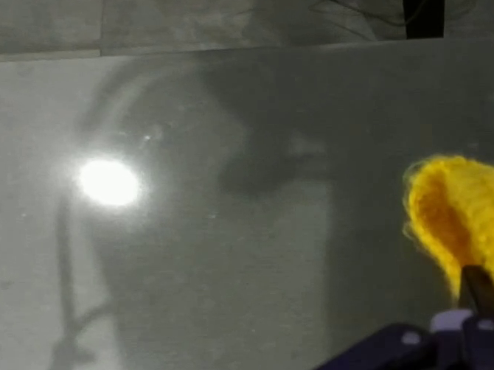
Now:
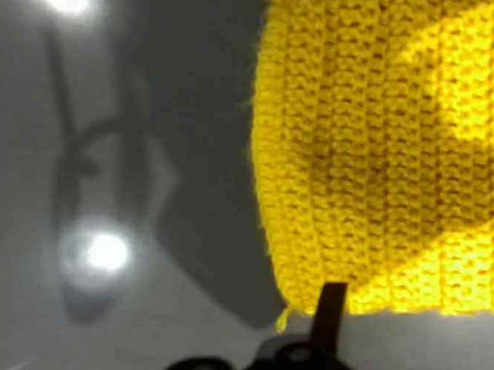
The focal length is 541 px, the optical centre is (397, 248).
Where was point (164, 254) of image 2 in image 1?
out of view
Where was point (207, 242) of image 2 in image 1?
out of view
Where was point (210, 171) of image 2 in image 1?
out of view
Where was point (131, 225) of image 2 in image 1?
out of view
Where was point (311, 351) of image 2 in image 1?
on the gripper
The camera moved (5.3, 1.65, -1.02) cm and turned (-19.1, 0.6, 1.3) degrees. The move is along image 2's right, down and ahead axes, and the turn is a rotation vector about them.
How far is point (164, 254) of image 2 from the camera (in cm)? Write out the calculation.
Same point in image 1: out of view, so can't triangulate
Depth ≈ 30.0 cm
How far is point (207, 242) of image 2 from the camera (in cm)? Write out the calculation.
Same point in image 1: out of view, so can't triangulate
Depth ≈ 29.7 cm
